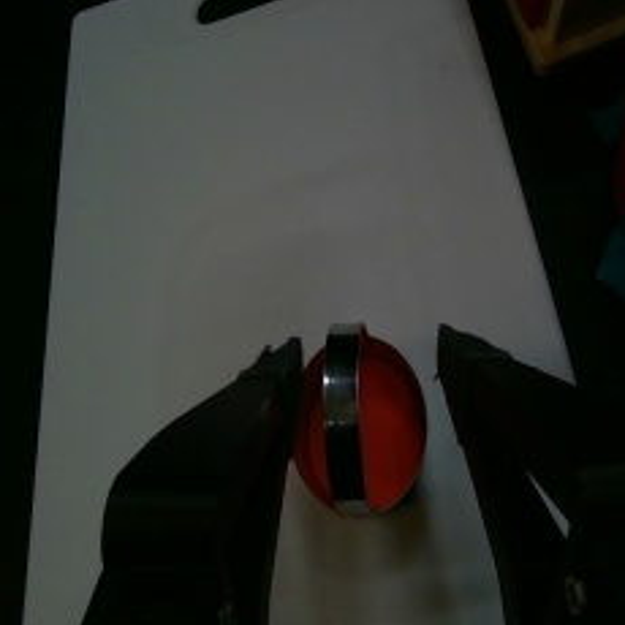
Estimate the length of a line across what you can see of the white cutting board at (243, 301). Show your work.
Physical span ≈ 26.7 cm
Edges: (52, 301), (550, 301)
Apparent span = 550 - 52 = 498 px
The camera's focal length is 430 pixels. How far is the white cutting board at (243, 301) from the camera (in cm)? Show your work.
Depth = focal length × physical span / apparent span = 430 × 26.7 / 498 = 23.1 cm
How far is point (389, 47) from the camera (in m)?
0.254
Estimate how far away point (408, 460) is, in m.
0.175
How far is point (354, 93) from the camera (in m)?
0.248
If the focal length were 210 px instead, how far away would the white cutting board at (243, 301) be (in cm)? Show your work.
Depth = focal length × physical span / apparent span = 210 × 26.7 / 498 = 11.3 cm
